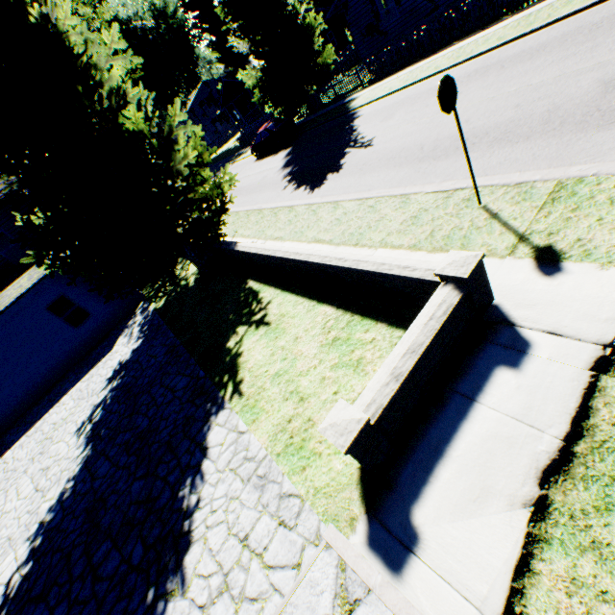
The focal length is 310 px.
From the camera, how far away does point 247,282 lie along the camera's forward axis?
382 inches

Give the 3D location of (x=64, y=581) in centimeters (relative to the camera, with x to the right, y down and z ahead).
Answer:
(-426, 482, 540)

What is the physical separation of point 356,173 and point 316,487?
9968 millimetres

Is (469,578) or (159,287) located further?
(159,287)

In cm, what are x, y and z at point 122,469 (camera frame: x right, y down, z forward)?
(-403, 353, 670)

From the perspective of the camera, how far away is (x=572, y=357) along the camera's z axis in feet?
11.0

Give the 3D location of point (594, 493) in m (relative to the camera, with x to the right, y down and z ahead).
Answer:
(2.42, 1.57, 2.59)

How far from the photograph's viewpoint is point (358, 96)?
754 inches

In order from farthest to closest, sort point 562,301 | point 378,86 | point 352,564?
point 378,86
point 562,301
point 352,564

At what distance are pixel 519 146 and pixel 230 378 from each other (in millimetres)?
8051

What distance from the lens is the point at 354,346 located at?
17.6 feet

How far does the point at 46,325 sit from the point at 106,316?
222cm

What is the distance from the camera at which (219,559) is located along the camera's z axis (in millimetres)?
4117

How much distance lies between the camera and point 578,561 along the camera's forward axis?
2.39 meters

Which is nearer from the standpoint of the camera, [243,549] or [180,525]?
[243,549]

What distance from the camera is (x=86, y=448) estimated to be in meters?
8.25

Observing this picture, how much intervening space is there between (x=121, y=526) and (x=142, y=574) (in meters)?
1.28

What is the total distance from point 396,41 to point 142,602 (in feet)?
94.0

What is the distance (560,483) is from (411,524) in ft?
4.64

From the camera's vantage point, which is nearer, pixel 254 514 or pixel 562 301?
pixel 562 301

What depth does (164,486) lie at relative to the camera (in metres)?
5.62

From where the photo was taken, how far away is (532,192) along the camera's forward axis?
534cm

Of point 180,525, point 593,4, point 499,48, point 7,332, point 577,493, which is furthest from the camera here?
point 7,332
